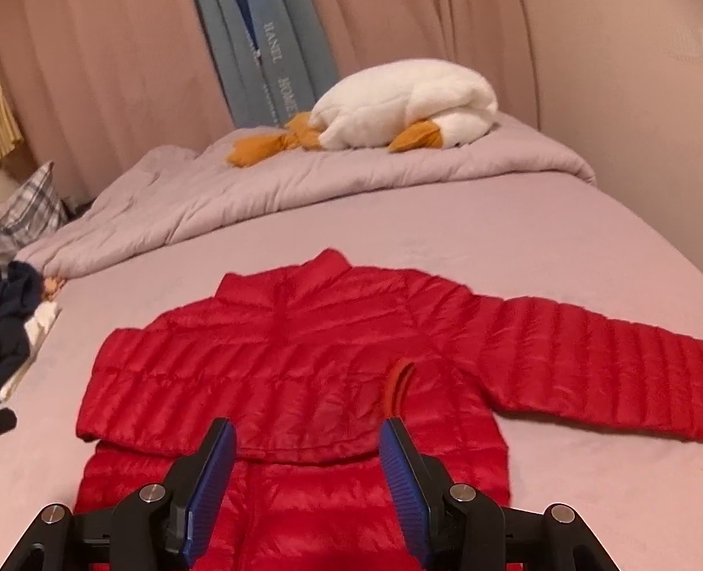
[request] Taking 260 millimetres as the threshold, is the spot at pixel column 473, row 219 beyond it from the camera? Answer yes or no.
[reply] Yes.
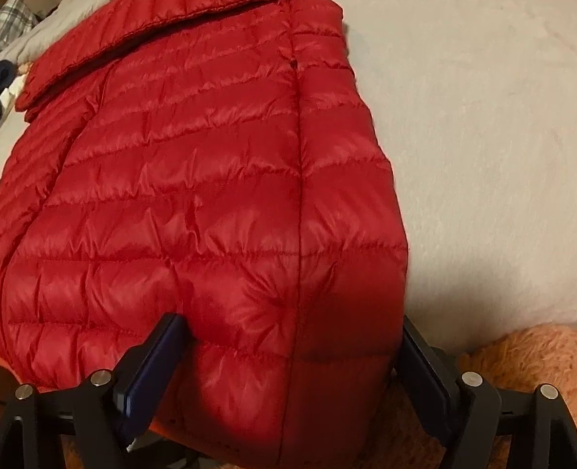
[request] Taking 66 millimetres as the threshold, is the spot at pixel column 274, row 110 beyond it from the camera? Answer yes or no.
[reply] Yes.
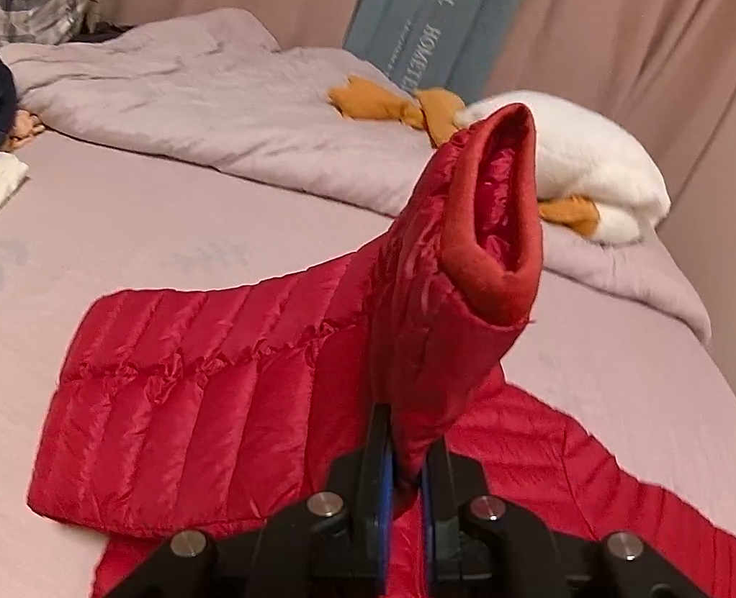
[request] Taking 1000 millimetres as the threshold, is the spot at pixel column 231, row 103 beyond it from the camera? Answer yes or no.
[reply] No.
